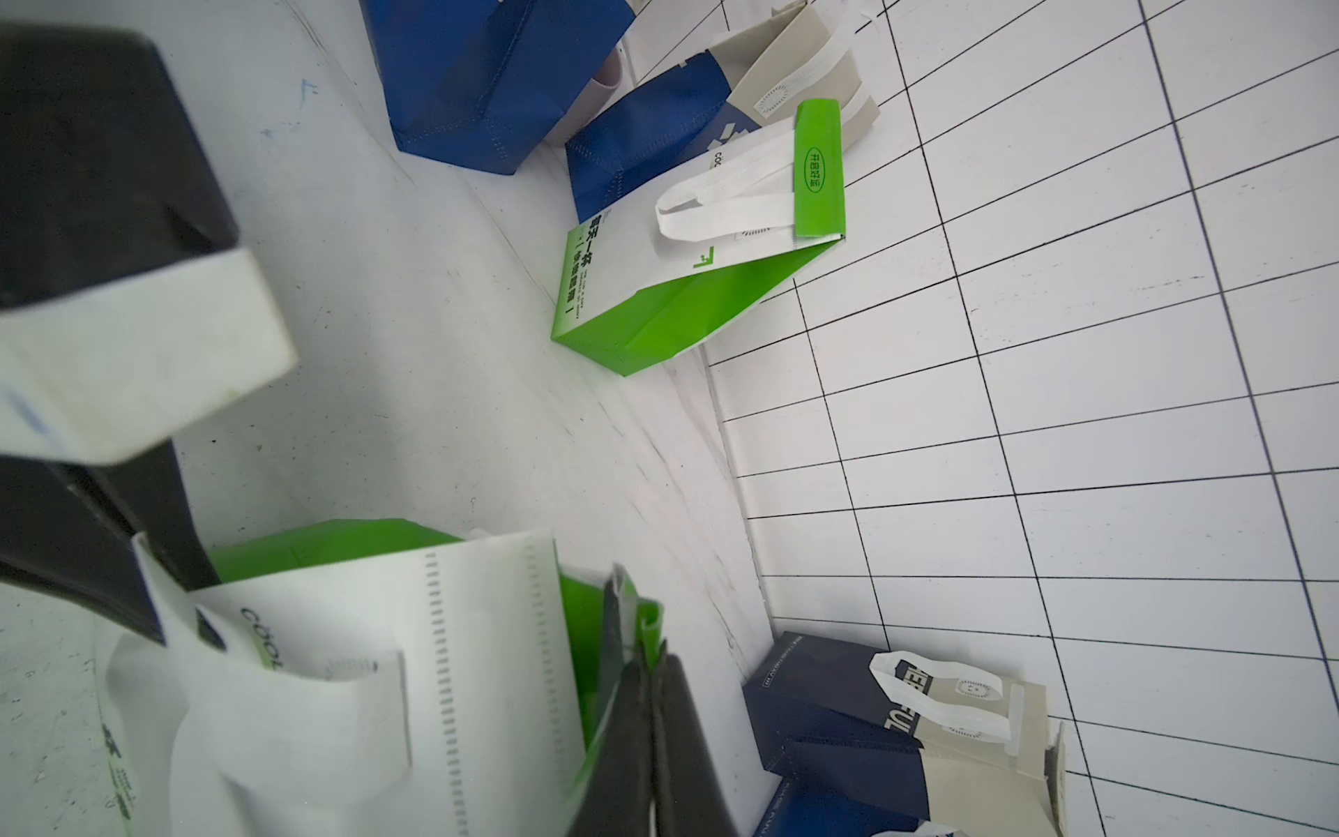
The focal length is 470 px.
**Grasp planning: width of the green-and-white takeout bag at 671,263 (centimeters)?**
13.4

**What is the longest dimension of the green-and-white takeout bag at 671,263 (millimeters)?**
273

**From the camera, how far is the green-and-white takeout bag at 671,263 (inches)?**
14.3

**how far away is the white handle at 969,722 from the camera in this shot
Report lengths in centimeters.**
42.4

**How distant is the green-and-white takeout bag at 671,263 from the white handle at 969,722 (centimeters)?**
46.5

